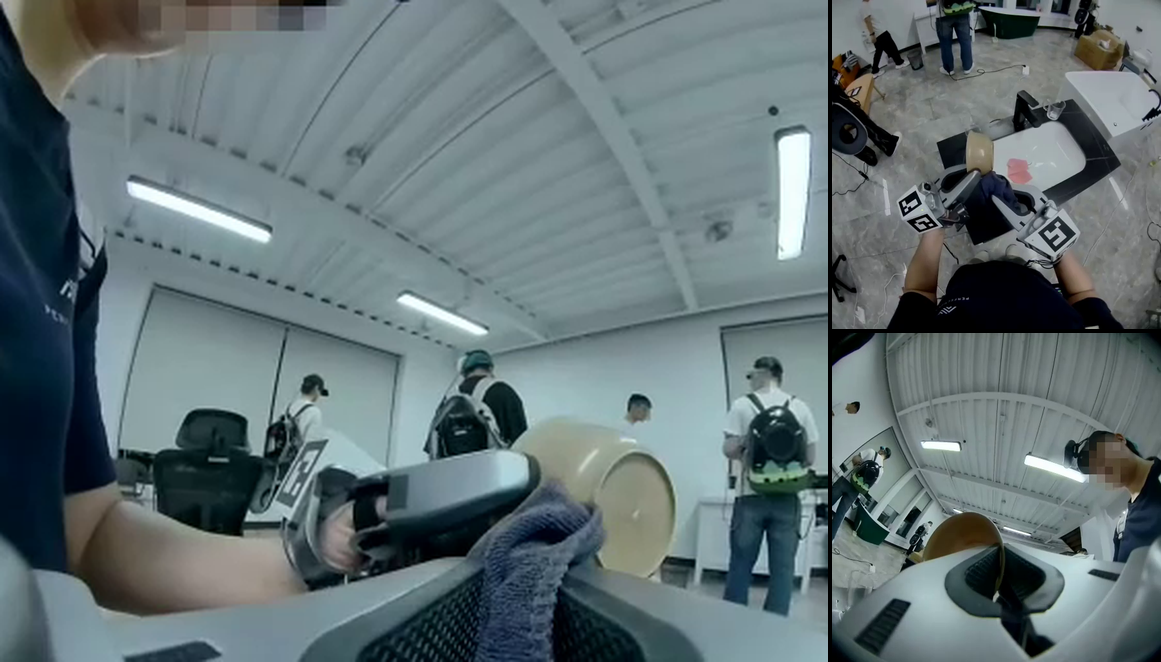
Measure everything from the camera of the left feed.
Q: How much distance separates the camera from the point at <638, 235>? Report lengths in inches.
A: around 84.4 in
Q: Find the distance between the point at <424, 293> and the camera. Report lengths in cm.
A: around 387.3 cm
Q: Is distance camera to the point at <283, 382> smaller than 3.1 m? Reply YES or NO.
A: NO
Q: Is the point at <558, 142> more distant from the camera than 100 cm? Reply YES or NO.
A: YES
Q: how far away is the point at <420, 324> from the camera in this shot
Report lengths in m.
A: around 4.842 m
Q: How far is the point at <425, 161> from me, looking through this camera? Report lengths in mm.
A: around 2103 mm
